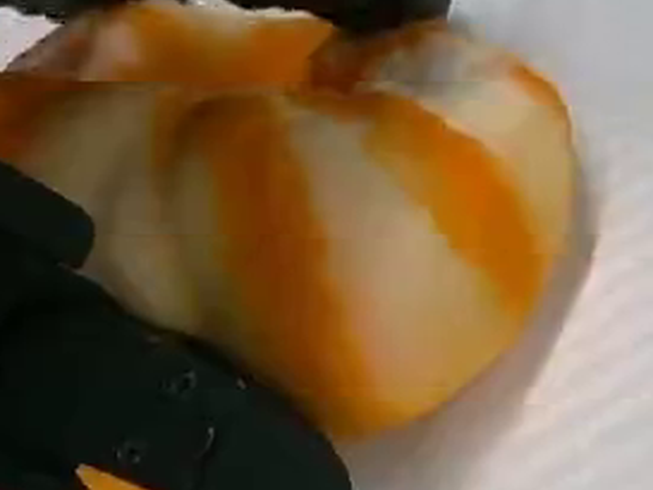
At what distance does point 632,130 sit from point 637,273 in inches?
1.13

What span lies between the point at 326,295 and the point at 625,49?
8.6 cm

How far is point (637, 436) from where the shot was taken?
0.14m

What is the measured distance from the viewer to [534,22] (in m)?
0.19

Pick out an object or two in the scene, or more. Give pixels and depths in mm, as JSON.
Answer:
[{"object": "bread roll", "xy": [304, 218], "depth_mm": 126}]

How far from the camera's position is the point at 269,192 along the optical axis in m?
0.12

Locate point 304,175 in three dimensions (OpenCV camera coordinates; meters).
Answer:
(-0.003, -0.009, 0.127)

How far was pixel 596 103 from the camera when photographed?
0.17m

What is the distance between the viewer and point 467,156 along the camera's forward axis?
137 millimetres

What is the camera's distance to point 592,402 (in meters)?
0.14

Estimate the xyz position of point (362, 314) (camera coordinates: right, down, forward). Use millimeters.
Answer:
(5, 9, 128)

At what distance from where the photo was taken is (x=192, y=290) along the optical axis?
124mm

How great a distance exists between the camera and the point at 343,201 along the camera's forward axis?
0.420 feet
